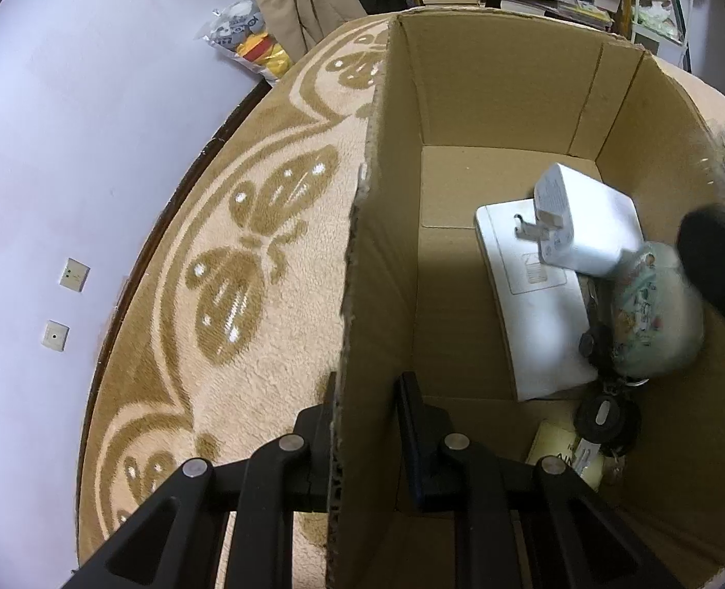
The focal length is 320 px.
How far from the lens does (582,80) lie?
0.115 m

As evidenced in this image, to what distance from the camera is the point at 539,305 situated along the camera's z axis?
143 millimetres

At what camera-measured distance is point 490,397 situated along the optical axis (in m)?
0.148

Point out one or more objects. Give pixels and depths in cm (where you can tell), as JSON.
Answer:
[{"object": "beige carpet", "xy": [252, 253], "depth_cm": 23.8}, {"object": "open cardboard box", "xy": [376, 282], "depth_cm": 9.2}, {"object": "pale green case", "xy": [653, 325]}, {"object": "small yellowish card", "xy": [556, 453]}, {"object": "white charger plug", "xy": [586, 226], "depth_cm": 11.8}]

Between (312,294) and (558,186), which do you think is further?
(312,294)

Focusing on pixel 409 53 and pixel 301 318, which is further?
pixel 301 318

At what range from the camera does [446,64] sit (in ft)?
0.442

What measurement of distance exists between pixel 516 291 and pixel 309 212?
15.6cm

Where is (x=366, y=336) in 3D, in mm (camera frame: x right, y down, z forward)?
(1, 11, 84)

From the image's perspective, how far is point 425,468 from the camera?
0.070 meters

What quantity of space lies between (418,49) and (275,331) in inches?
7.53

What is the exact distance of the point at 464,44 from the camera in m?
0.120

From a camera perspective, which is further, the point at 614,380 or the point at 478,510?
the point at 614,380

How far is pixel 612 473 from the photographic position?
4.33 inches

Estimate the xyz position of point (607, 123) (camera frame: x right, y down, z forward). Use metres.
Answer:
(0.156, -0.111, 0.136)

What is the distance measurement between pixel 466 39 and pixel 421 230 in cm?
11.7

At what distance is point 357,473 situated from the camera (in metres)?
0.076

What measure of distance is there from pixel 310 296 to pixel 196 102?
104.3 cm
